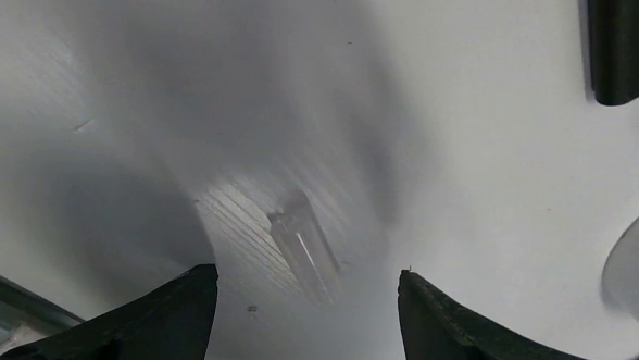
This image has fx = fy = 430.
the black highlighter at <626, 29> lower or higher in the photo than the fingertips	higher
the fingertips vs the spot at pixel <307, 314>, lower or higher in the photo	higher
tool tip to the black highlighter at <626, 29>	122 millimeters
